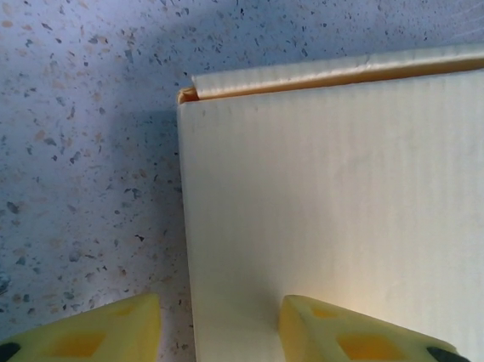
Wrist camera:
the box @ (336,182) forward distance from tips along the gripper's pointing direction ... 2.3 cm
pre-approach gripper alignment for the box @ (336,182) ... 3.4 cm right, 3.0 cm up
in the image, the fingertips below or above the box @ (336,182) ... below
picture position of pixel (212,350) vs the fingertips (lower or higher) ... lower
